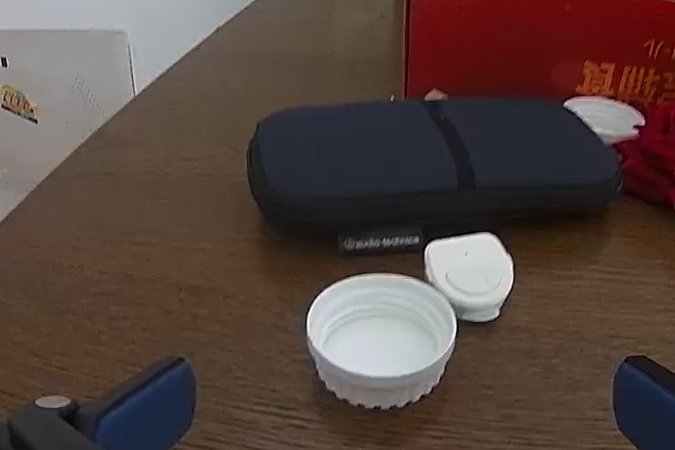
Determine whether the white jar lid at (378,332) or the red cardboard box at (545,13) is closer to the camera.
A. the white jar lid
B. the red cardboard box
A

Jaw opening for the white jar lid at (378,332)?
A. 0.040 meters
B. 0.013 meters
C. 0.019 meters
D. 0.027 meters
A

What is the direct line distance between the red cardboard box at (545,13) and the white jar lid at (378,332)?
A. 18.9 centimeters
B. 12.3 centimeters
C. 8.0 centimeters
A

